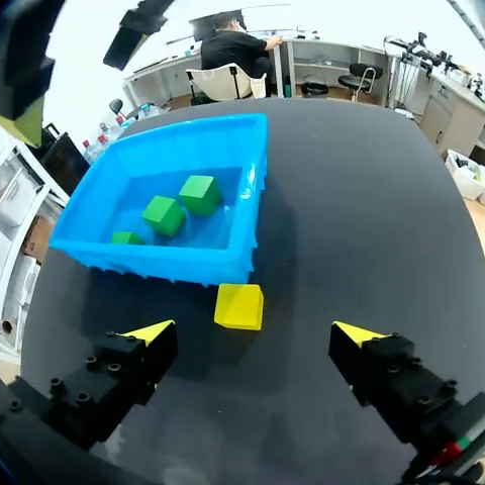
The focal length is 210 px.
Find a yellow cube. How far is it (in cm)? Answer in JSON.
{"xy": [238, 305], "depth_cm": 14.5}
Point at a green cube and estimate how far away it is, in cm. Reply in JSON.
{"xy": [165, 216], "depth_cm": 19.3}
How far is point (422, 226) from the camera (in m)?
0.185
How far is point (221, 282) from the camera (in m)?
0.166
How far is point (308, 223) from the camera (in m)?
0.207
